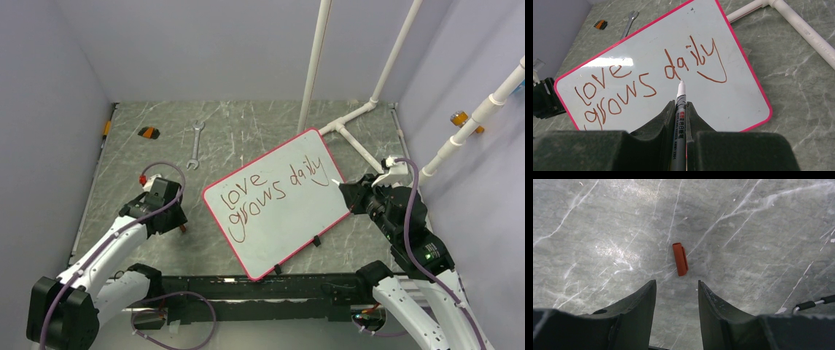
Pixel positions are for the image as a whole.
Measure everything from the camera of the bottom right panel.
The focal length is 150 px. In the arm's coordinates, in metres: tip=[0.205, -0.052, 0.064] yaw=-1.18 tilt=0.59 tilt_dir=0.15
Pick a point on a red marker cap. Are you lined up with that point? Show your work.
Red marker cap: at (679, 259)
Spot straight below the gripper: (672, 265)
Error right in the image ≈ 0.010 m
Error up in the image ≈ 0.010 m
Image right, in the arm's axes = (cos(yaw), sin(yaw)) = (cos(-1.18), sin(-1.18)) = (0.381, -0.925)
Image up, in the arm's axes = (-sin(yaw), cos(yaw)) = (0.925, 0.381)
Move = error right · image right + error up · image up = 0.010 · (0.381, -0.925) + 0.010 · (0.925, 0.381) = (0.013, -0.005) m
Goal = tip + move = (0.205, -0.052) + (0.013, -0.005) = (0.218, -0.057) m
Length of the move = √(0.013² + (-0.005)²) = 0.014 m
Lined up (within 0.02 m)? 0.014 < 0.02, so yes
